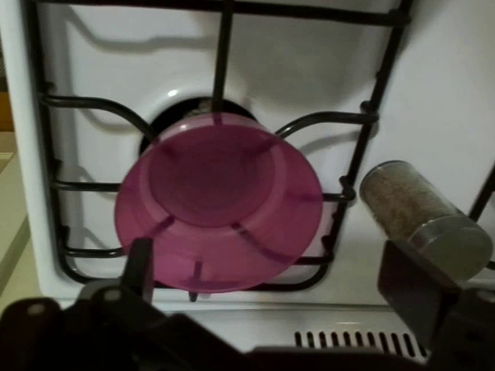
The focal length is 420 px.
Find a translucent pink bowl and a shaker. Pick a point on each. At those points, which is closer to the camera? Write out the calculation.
Translucent pink bowl: at (219, 193), depth ≈ 29.0 cm
Shaker: at (419, 219), depth ≈ 25.5 cm
Compare the depths: 25.5 < 29.0
Closer to the camera: shaker
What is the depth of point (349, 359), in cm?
9.4
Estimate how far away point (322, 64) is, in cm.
29.2
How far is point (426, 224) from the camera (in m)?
0.249
